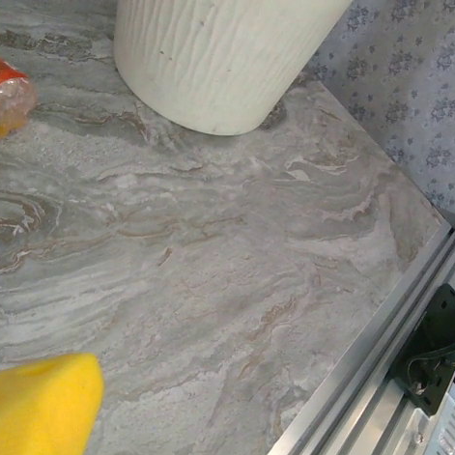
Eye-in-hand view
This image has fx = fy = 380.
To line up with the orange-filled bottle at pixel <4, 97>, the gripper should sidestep left.
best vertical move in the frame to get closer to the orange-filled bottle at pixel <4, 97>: up
